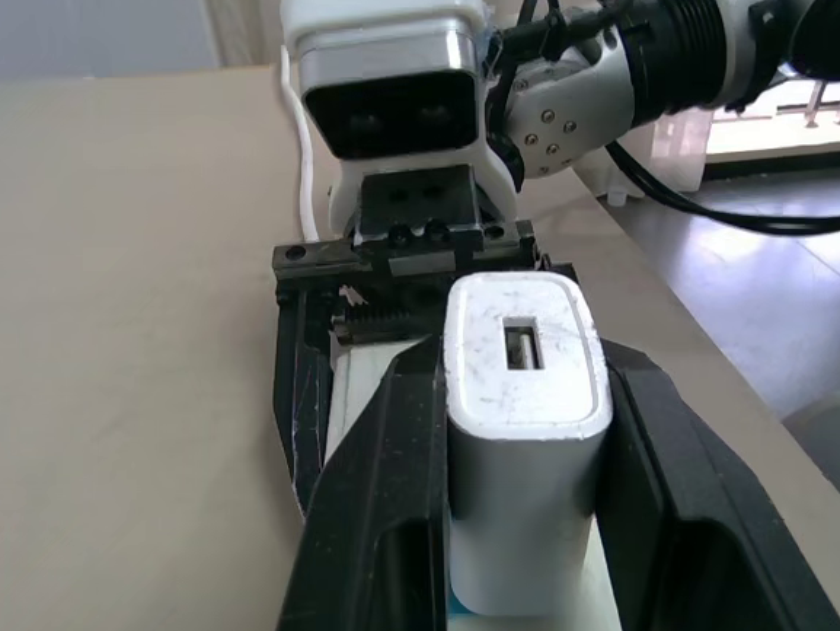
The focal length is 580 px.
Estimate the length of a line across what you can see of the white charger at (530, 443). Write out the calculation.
Actual span ~ 5.9 cm
Opposite edges: (525, 271), (535, 615)
Apparent span = sqrt((535 - 525)**2 + (615 - 271)**2) = 344 px
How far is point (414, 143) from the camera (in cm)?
16.0
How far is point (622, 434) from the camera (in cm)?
7.4
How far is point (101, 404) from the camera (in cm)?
20.9
